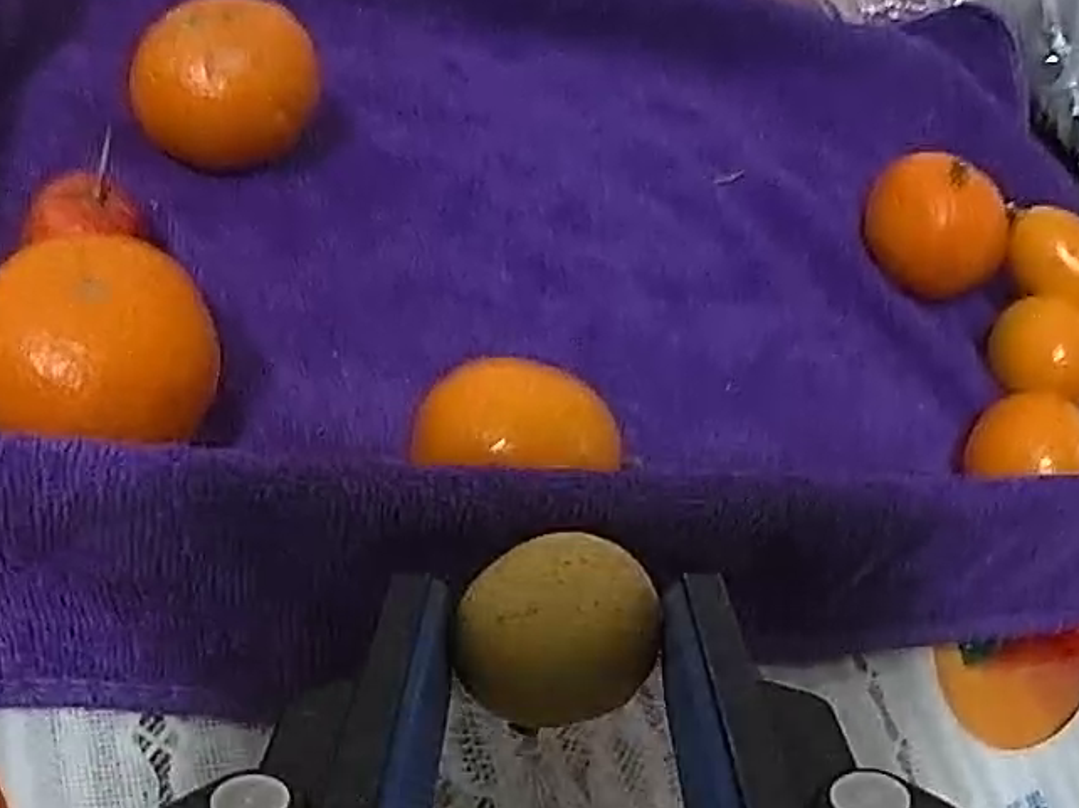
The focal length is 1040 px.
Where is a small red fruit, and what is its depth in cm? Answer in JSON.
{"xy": [84, 205], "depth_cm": 16.7}
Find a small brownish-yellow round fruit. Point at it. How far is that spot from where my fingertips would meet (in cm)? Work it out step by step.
Where the fingertips would meet: pixel (552, 610), depth ~ 13.1 cm
Small brownish-yellow round fruit: pixel (558, 617), depth ~ 11.9 cm
Forward = object depth - fingertip depth = 11.9 - 13.1 = -1.2 cm
Right of the fingertips ~ 0.1 cm
Down from the fingertips ~ -0.2 cm
Straight-line distance = sqrt(forward**2 + right**2 + down**2) = sqrt((-1.2)**2 + 0.1**2 + (-0.2)**2) = 1.2 cm
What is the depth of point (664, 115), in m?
0.308
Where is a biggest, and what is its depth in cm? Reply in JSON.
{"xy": [93, 340], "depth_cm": 13.7}
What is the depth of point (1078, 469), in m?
0.205
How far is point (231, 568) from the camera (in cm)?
12.4
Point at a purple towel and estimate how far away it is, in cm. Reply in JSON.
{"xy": [505, 200], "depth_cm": 24.5}
